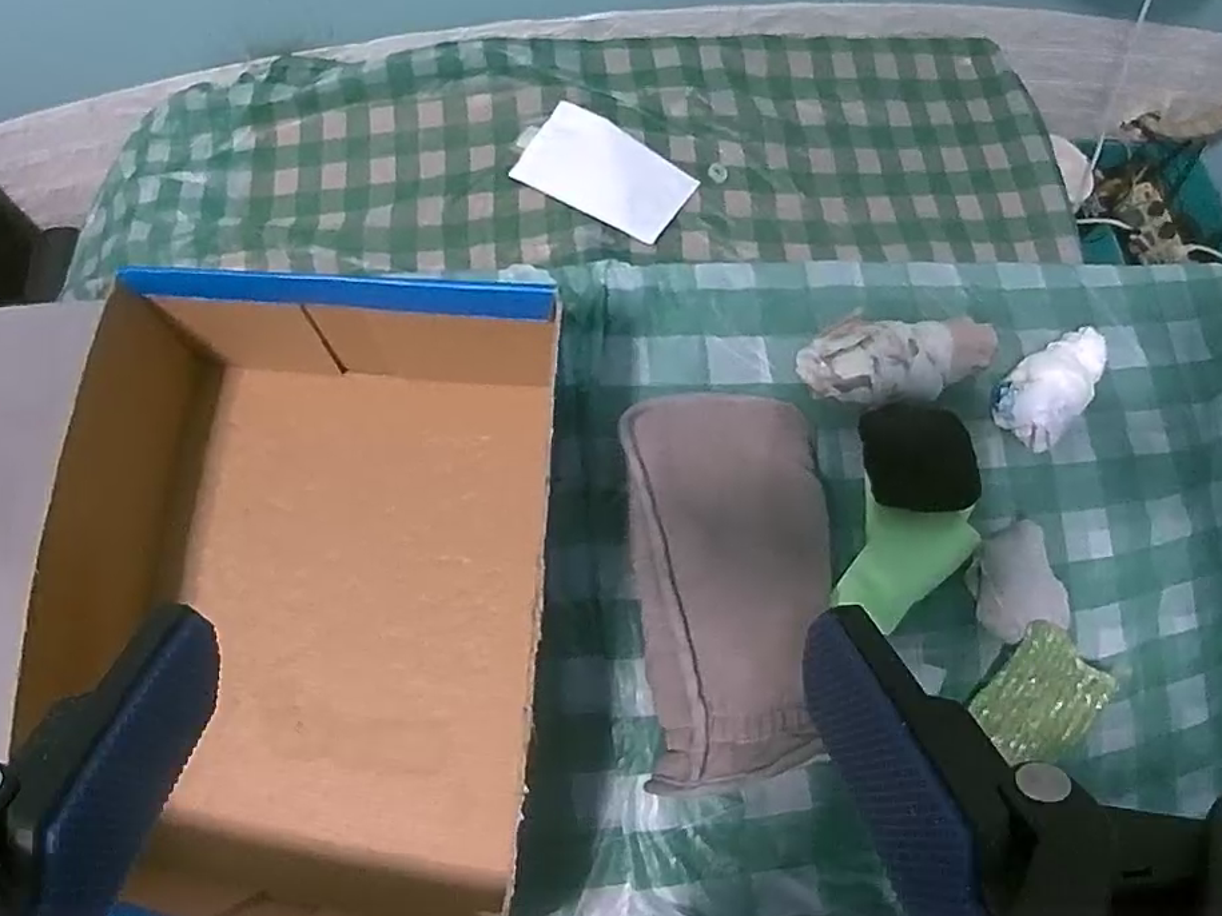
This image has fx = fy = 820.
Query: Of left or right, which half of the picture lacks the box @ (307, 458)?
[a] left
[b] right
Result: [b]
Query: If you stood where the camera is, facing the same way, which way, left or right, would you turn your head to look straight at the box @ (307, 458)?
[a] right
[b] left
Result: [b]
